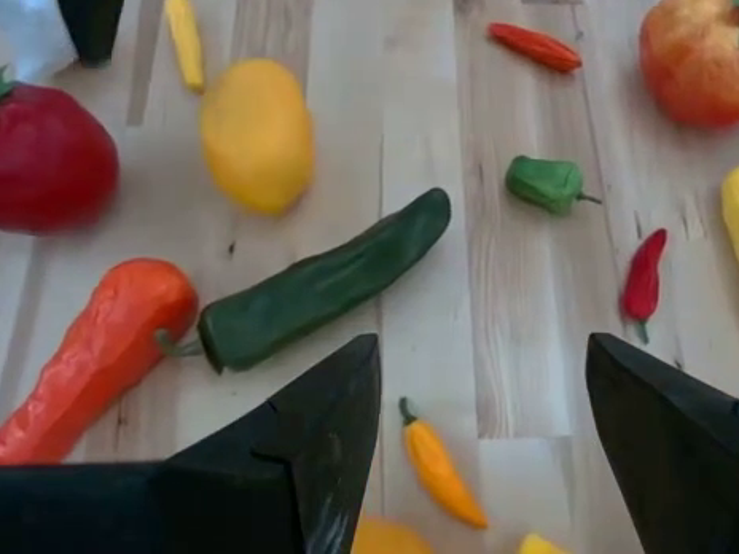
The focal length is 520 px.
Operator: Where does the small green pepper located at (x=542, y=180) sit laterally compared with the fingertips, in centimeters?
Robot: From here, 4.2 centimeters to the right.
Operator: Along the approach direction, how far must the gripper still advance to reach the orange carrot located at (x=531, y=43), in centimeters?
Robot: I'd say 23.7 centimeters.
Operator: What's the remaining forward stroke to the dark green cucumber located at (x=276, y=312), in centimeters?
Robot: Looks like 10.6 centimeters.
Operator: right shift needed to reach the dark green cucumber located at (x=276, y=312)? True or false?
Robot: False.
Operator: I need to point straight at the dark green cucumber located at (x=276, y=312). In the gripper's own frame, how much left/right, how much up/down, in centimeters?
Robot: It's 8.0 centimeters to the left and 4.0 centimeters down.
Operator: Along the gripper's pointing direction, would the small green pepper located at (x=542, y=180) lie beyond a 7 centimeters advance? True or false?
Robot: True.
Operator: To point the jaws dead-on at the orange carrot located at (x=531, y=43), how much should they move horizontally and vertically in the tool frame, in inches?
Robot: In gripper coordinates, pointing the fingers straight at the orange carrot located at (x=531, y=43) calls for a shift of 1.8 inches to the right and 2.9 inches up.
